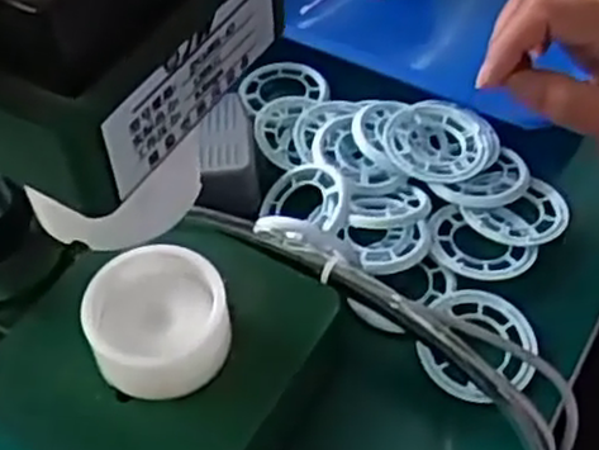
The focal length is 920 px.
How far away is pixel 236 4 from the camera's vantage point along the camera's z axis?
0.257 m

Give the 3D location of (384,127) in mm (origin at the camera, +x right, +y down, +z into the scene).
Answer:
(49, -56, 528)

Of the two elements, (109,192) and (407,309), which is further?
(407,309)

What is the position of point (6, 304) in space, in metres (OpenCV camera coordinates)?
(-0.140, 0.038, 0.438)

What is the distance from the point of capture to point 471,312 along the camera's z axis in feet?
1.536

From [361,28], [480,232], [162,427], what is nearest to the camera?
[162,427]

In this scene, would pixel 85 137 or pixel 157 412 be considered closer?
pixel 85 137

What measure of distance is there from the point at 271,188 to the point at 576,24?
0.190 m

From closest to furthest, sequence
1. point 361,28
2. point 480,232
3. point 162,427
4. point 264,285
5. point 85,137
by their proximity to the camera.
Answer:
1. point 85,137
2. point 162,427
3. point 264,285
4. point 480,232
5. point 361,28

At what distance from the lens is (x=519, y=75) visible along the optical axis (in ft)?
1.357

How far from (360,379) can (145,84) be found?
26.7cm

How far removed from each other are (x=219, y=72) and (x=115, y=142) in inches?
1.82

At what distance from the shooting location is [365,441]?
46.5 centimetres

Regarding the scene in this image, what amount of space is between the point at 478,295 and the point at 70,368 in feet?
0.670

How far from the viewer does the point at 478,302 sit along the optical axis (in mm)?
470

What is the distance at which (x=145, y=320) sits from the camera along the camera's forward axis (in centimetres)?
40.8

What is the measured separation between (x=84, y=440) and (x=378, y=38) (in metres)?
0.368

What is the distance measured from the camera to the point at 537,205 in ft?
1.687

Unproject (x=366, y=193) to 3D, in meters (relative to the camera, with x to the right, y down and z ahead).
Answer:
(0.037, -0.018, 0.510)

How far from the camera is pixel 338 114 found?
0.543 metres

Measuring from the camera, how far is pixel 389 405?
466 mm

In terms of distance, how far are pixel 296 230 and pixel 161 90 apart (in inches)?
8.39

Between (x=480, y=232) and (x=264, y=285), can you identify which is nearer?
(x=264, y=285)
